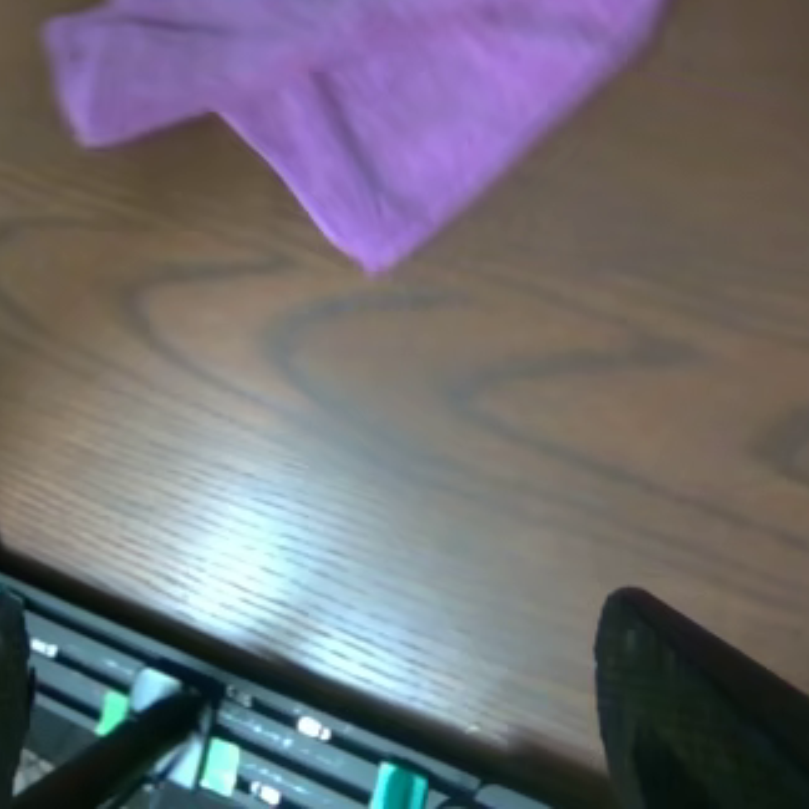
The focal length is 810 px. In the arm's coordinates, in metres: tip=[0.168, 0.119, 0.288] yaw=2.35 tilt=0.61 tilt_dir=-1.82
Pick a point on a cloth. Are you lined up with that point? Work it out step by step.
Cloth: pixel (389, 38)
Going straight down, the gripper lands at: (525, 486)
Offset right in the image: about -0.063 m
Offset up in the image: about 0.224 m
Image right, in the arm's axes = (cos(yaw), sin(yaw)) = (cos(2.35), sin(2.35)) = (-0.703, 0.711)
Image up, in the arm's axes = (-sin(yaw), cos(yaw)) = (-0.711, -0.703)
Move = offset right * image right + offset up * image up = -0.063 * (-0.703, 0.711) + 0.224 * (-0.711, -0.703) = (-0.115, -0.202) m
New position = tip + move = (0.168, 0.119) + (-0.115, -0.202) = (0.053, -0.083) m
Distance to move = sqrt((-0.115)^2 + (-0.202)^2) = 0.232 m
Lined up (within 0.02 m)? 0.232 >= 0.02, so no
